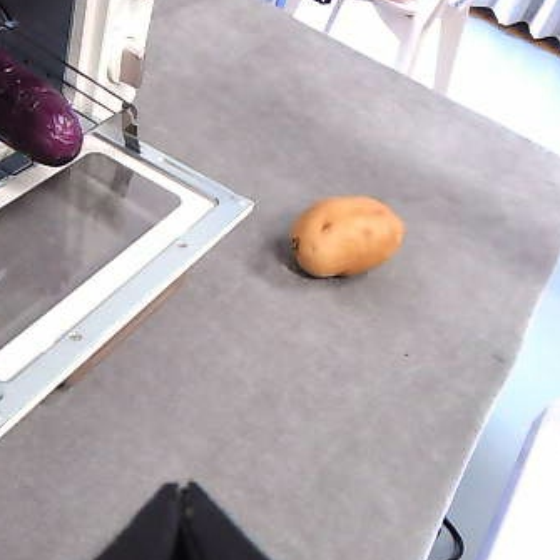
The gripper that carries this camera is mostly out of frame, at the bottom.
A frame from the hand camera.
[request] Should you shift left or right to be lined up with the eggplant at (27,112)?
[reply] Left.
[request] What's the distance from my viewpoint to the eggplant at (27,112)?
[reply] Approx. 48 centimeters.
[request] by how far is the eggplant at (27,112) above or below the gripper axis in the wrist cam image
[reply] 5 centimeters up.
